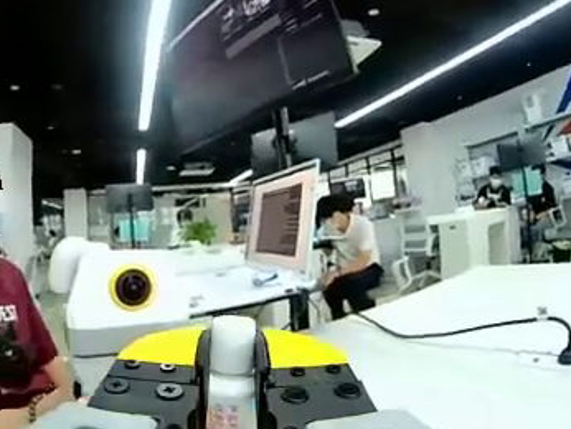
Prompt: Estimate how far pixel [377, 175] lies from pixel [431, 330] in the physical scene. In inches, please. A rough figure will do. Just the number.
Response: 214

Prompt: Tell me the distance between the camera and pixel [377, 175]. In inches, please. A rough figure will do. Just the number.
Response: 229

Prompt: Checking: how far is pixel [433, 4] from pixel [253, 264]? In inches, please. A rough figure will do. Just the number.
Response: 126

Prompt: I'd like to know which is nearer the camera: pixel [431, 330] or pixel [83, 198].
Response: pixel [431, 330]

Prompt: Find the distance between pixel [83, 198] and pixel [406, 368]. In inches, please. A rough figure will do. Just the number.
Response: 218

Prompt: Estimate the distance from the camera to pixel [406, 368]. In inches, please. A rough figure will do. Just the number.
Response: 19

Prompt: Check which of pixel [433, 4] and pixel [179, 99] is farther from the camera.
Response: pixel [433, 4]

